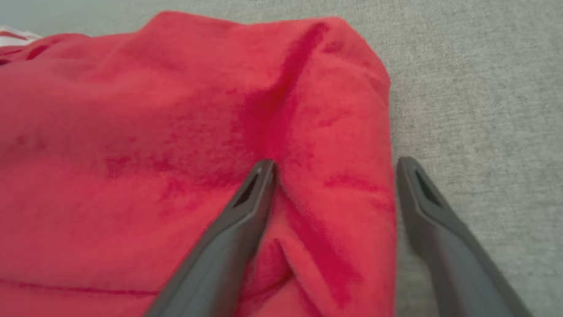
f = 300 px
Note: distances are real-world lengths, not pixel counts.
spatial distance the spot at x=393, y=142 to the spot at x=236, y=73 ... 6cm
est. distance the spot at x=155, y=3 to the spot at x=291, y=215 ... 26cm
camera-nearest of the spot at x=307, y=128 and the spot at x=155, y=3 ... The spot at x=307, y=128
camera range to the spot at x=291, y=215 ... 9cm
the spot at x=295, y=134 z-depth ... 9cm
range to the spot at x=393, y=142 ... 10cm
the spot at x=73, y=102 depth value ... 10cm
